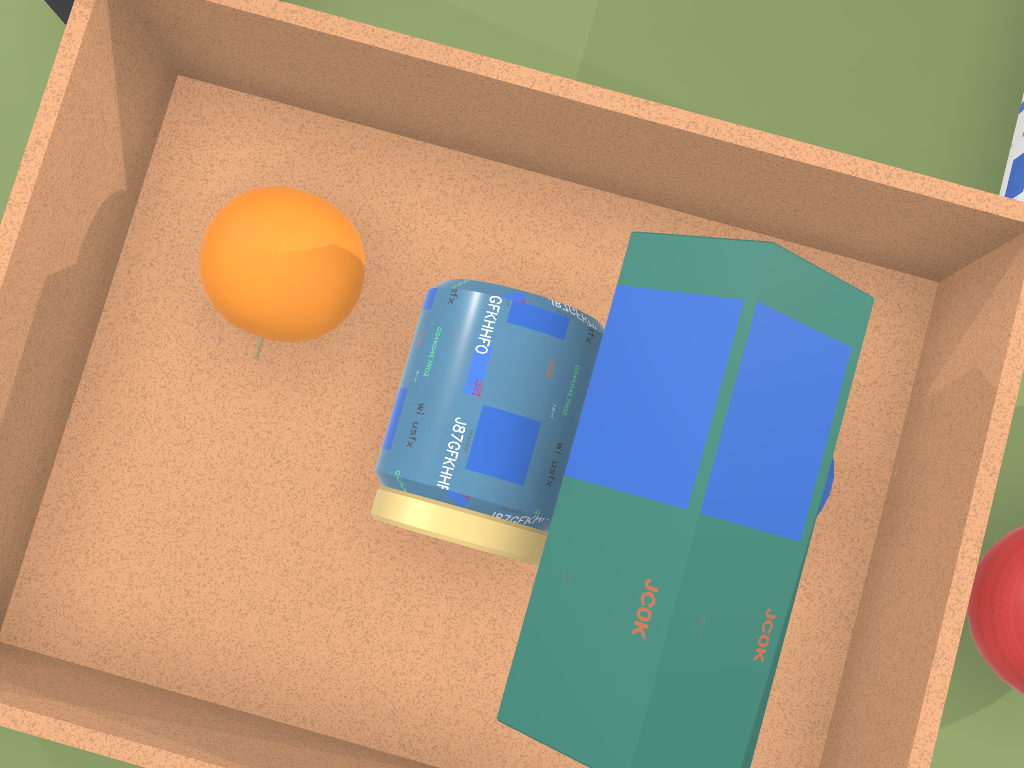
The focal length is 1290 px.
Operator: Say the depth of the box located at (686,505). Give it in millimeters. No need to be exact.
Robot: 471 mm
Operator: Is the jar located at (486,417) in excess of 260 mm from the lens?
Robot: Yes
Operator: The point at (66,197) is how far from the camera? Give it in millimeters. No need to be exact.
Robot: 544 mm
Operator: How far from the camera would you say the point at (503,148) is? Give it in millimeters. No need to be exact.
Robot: 606 mm
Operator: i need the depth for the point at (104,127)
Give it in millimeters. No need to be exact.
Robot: 563 mm
